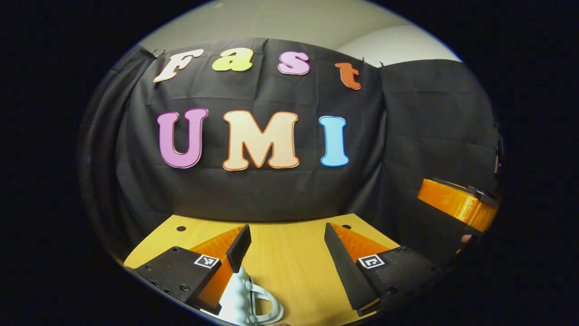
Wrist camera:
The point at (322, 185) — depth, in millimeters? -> 741 mm or so.
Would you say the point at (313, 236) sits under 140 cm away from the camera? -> Yes.
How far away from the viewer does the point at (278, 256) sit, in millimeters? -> Estimated at 445 mm.
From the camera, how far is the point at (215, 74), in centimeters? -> Maybe 54.8 cm.
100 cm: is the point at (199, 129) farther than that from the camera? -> No.
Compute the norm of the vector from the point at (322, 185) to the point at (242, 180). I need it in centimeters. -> Around 40.5 cm, point to point.
